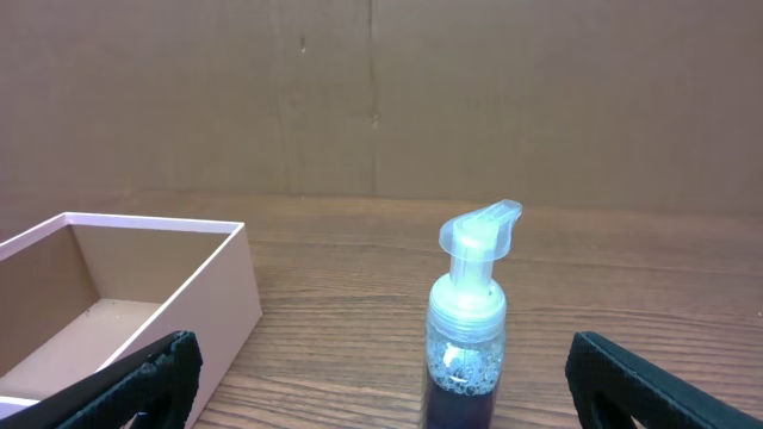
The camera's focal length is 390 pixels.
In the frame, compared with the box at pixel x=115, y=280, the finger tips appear lower.
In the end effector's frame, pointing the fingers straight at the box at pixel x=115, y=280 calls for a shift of 10.7 inches to the left and 6.2 inches down.
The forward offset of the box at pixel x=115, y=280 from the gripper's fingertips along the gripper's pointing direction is 10.1 inches.
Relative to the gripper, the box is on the left.
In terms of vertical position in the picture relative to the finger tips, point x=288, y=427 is further down.
